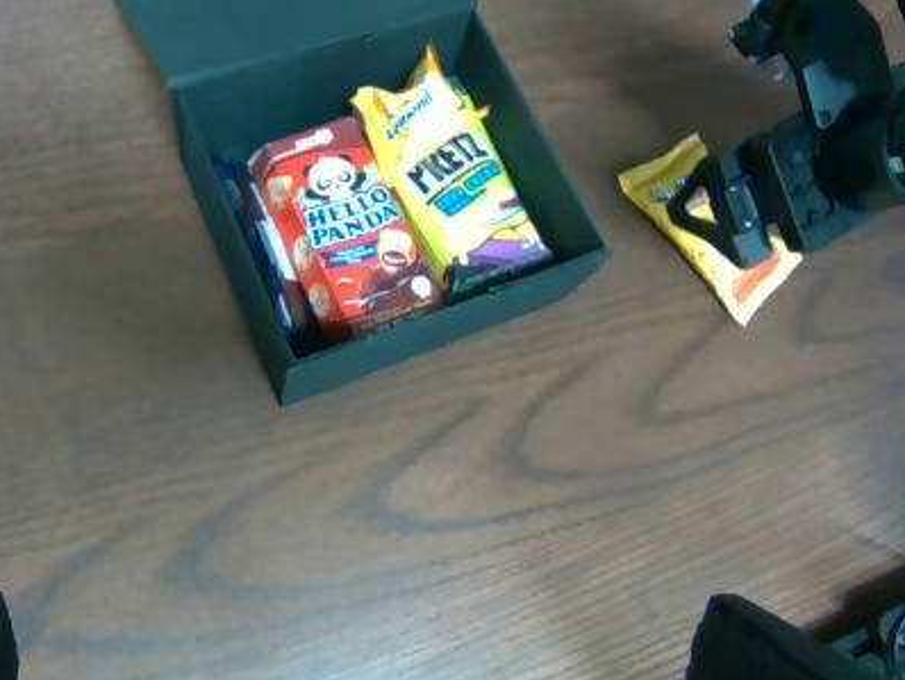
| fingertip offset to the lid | 0.07 m left; 0.07 m up; 0.43 m forward. |
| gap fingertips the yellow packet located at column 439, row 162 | 0.42 m. |
